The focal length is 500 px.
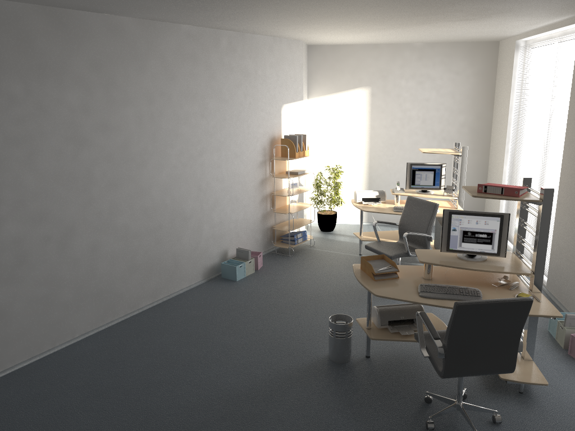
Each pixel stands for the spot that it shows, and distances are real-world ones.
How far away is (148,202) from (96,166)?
0.75 metres

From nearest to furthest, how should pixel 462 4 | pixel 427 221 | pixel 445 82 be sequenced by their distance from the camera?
1. pixel 462 4
2. pixel 427 221
3. pixel 445 82

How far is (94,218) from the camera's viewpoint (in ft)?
15.6

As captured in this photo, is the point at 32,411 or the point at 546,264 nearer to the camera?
the point at 32,411

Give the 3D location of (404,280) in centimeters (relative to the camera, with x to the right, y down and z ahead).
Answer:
(98, 55, 418)

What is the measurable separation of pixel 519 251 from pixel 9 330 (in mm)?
4406

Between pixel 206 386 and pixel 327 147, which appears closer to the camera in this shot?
pixel 206 386

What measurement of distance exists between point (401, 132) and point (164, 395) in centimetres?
593

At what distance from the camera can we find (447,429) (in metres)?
3.46

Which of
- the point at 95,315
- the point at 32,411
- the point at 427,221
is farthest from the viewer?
the point at 427,221

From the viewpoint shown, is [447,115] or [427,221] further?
[447,115]

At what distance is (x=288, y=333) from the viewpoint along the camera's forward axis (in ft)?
15.9

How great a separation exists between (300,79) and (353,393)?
194 inches

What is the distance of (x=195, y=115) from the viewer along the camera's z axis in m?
5.70

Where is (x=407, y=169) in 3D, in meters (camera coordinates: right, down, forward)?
(1.65, -0.63, 6.84)

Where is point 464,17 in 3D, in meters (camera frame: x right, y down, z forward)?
(1.81, -2.02, 5.08)

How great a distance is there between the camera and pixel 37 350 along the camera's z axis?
4.43 meters

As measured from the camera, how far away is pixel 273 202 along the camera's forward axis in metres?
7.22

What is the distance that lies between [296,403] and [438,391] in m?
1.12

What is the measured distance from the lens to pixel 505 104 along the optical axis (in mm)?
7426

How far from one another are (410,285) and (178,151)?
2962 mm

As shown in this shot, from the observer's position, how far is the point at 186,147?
18.5 ft

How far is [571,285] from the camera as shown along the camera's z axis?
5.13 m
